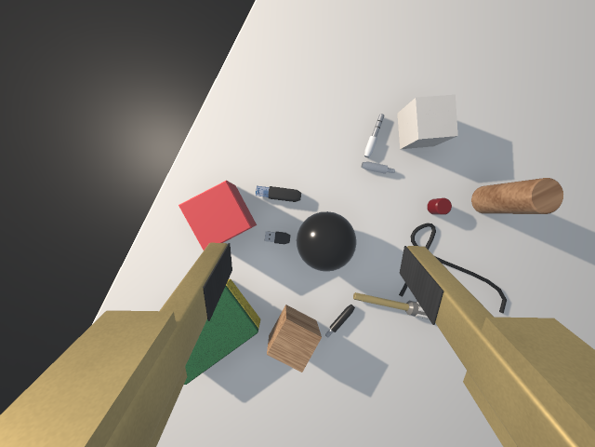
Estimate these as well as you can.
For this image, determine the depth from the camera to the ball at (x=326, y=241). Approximately 25.5 cm
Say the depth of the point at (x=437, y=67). Approximately 32.1 cm
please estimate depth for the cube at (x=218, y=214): Approximately 26.0 cm
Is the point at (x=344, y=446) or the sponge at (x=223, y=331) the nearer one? The sponge at (x=223, y=331)
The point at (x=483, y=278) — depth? Approximately 33.1 cm
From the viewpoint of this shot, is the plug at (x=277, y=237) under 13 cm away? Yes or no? No
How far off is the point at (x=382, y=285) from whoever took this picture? Approximately 32.9 cm
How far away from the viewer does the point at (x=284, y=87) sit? Approximately 31.2 cm
